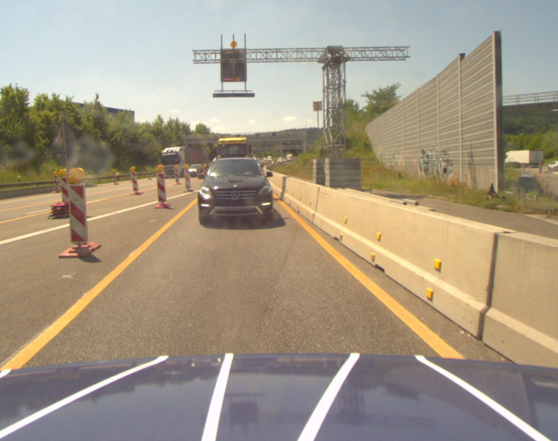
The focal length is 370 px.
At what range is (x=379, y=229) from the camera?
5.55 meters

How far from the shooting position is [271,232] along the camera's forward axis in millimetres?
8990

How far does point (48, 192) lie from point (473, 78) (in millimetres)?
26540

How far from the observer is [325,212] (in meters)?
8.34

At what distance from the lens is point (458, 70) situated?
17.5 m

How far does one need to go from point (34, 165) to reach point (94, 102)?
21009 mm

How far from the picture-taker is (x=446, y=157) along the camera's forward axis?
790 inches

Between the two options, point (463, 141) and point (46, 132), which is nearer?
point (463, 141)

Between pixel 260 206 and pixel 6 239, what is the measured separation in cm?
631

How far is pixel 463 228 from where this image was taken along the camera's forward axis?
370 inches

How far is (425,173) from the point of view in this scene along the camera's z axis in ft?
71.4

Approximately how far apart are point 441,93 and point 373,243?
17.8 m

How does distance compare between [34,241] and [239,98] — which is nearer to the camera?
[34,241]

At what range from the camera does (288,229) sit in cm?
934

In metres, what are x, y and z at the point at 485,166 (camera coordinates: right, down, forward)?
(7.51, -2.12, 14.84)

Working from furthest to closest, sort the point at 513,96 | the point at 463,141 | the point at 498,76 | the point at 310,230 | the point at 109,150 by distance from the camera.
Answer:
the point at 109,150 → the point at 513,96 → the point at 463,141 → the point at 498,76 → the point at 310,230

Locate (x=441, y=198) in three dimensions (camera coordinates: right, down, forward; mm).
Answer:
(6165, -985, 15497)

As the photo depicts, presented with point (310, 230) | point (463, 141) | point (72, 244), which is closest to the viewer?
point (72, 244)

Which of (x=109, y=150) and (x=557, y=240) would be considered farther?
(x=109, y=150)

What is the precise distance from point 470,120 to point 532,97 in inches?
1174

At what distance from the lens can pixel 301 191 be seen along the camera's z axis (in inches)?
455

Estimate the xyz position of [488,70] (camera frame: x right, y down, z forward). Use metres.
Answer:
(7.32, -5.39, 13.71)

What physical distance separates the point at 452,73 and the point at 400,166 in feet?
43.7
